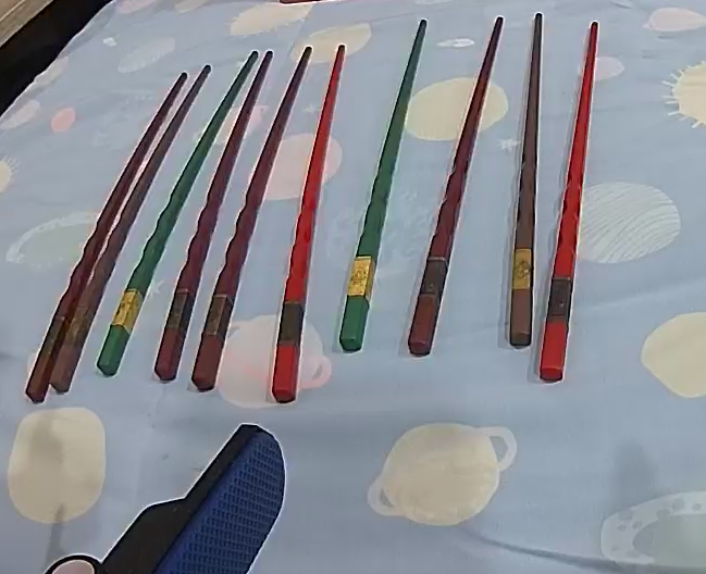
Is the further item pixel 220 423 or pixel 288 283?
pixel 288 283

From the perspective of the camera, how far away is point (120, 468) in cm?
22.6

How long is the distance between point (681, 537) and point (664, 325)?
0.249ft

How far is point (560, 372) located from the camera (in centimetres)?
20.3

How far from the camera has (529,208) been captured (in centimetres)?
25.6

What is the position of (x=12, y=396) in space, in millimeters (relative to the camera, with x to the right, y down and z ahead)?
(-151, 47, 263)

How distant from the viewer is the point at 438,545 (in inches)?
7.05

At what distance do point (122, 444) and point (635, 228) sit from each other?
20.8 cm

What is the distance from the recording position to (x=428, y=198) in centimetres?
27.9

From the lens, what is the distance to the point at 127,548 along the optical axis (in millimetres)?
86

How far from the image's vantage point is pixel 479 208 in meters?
0.267

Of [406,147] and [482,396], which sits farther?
[406,147]

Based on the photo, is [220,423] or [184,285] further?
[184,285]

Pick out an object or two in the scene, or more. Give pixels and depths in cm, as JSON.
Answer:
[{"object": "chopsticks", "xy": [361, 275], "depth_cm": 24.9}]

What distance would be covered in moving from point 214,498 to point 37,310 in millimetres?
238

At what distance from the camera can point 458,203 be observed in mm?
270

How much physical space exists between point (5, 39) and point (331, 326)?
39.7 centimetres

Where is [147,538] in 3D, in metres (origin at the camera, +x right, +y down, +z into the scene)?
(-0.031, 0.035, 0.088)
